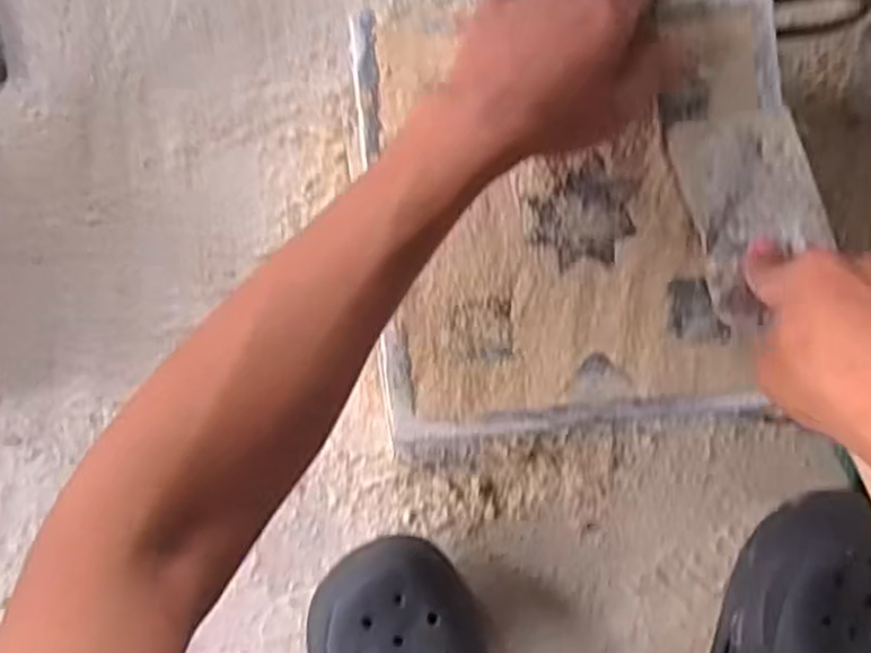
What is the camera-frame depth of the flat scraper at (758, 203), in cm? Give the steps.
Edge pixels: (685, 119), (749, 329)
True span parallel to the image plane ≈ 11.6 cm
Span in the image = sqrt((749 - 685)^2 + (329 - 119)^2) = 220 px
Focal length ≈ 830 px
Depth = focal length * true span / span in the image = 830 * 11.6 / 220 = 43.8 cm
